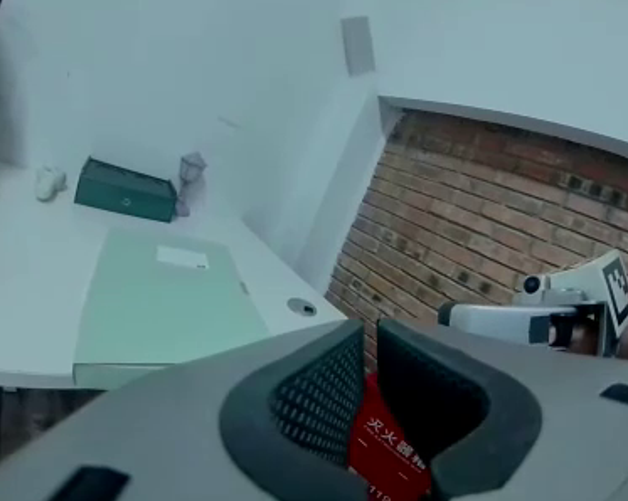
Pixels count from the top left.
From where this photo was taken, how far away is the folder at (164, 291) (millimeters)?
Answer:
From the lens, the folder at (164, 291) is about 389 millimeters away.
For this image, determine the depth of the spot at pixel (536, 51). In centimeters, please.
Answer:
The spot at pixel (536, 51) appears at a camera distance of 42.1 centimeters.
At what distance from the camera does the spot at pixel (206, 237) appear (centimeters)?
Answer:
Looking through the camera, the spot at pixel (206, 237) is about 68.1 centimeters away.
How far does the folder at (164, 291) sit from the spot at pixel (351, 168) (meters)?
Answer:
The estimated distance from the folder at (164, 291) to the spot at pixel (351, 168) is 0.767 meters.
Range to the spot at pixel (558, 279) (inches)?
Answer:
From the lens, the spot at pixel (558, 279) is about 6.8 inches away.
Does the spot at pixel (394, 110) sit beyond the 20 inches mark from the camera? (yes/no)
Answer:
Yes
